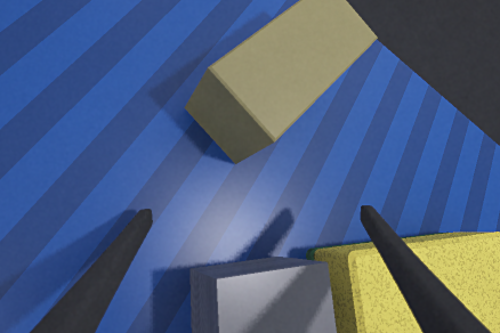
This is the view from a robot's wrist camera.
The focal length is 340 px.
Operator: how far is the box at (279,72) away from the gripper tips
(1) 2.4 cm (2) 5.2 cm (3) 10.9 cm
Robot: 2
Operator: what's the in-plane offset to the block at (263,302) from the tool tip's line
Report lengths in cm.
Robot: Right 0.2 cm and down 1.5 cm.
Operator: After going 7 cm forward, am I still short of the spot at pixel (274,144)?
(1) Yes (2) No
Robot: 2
